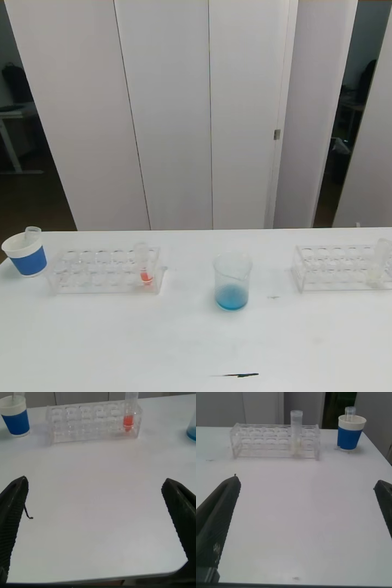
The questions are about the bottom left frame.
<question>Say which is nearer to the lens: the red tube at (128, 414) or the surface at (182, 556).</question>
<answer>The surface at (182, 556), I think.</answer>
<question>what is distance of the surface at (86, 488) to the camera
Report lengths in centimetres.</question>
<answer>The depth is 36.4 cm.</answer>
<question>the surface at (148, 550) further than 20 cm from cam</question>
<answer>yes</answer>
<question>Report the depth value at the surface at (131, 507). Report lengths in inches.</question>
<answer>I'd estimate 13.3 in.</answer>
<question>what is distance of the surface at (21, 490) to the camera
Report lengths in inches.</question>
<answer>About 4.0 in from the camera.</answer>
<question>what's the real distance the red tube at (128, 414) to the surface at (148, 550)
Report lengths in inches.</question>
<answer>I'd say 12.7 in.</answer>
